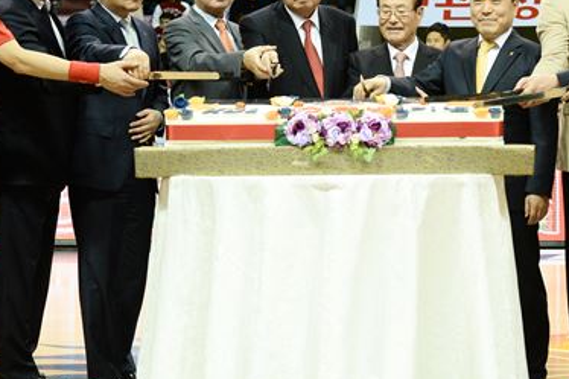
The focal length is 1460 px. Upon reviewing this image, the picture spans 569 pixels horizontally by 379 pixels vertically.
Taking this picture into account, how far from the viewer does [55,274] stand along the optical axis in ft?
35.2

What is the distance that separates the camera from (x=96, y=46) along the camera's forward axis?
587 cm

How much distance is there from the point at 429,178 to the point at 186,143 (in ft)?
2.80

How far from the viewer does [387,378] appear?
190 inches

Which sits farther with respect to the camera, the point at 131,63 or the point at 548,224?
the point at 548,224

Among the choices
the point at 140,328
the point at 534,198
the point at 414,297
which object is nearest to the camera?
the point at 414,297

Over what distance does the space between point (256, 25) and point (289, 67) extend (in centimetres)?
23

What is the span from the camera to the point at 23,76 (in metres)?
5.79

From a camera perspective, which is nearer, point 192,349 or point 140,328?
point 192,349

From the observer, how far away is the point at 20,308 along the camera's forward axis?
19.2ft

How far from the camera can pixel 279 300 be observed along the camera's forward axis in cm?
485

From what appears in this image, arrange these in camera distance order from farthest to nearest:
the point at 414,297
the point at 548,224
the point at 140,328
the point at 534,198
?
the point at 548,224, the point at 140,328, the point at 534,198, the point at 414,297

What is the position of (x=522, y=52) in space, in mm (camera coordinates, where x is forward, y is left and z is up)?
(5835, -959, 551)

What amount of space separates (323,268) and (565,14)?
5.80 feet

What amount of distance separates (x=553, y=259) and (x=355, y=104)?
6.36m

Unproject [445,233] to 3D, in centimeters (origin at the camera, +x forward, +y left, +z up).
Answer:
(493, -54, -15)

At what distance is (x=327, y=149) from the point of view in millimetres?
4899

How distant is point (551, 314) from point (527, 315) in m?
2.75

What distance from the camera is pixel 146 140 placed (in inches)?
236

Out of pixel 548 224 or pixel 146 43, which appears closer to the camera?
pixel 146 43

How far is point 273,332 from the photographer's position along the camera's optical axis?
4.84 metres

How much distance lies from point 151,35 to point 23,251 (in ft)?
3.59

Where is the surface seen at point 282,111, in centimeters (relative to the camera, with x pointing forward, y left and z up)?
(502, 1, 27)
